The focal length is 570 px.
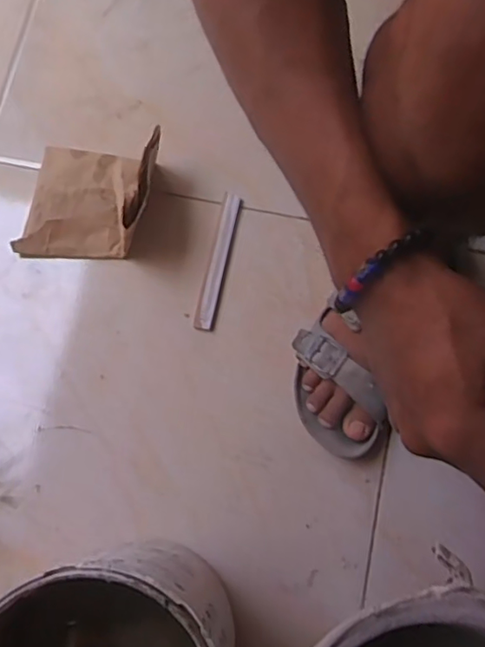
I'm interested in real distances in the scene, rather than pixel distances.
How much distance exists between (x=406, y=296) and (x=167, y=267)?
1.253 feet

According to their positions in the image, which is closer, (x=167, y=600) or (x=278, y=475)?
(x=167, y=600)

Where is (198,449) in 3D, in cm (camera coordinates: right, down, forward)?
(-4.4, 12.5, 56.2)

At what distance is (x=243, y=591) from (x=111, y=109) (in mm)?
532

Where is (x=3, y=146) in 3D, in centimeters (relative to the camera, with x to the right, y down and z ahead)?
(-26.5, -19.7, 64.0)

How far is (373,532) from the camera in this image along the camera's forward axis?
1.772 ft

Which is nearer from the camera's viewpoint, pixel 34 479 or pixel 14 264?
pixel 34 479

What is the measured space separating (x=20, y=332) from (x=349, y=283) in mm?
430

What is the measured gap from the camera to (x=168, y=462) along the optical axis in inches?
21.87

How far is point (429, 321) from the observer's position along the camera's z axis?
0.26 m

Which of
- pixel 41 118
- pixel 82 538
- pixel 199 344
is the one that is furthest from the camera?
pixel 41 118

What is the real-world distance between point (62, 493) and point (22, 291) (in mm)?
214

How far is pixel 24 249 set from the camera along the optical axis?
0.61 m

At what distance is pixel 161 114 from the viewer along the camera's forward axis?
65.4cm

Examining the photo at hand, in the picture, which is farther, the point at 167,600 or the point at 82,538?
the point at 82,538

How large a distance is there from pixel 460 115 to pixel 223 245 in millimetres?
424

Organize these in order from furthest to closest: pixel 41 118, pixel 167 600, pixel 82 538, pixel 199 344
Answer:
pixel 41 118 > pixel 199 344 > pixel 82 538 > pixel 167 600

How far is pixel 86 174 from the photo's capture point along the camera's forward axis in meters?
0.62

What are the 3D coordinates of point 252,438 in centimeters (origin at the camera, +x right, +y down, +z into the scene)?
(1.0, 11.6, 57.0)

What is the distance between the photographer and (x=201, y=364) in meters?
0.59

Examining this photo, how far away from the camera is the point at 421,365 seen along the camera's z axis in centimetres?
25.5

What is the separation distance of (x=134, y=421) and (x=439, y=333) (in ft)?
1.26

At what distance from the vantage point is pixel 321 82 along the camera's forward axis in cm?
27.4
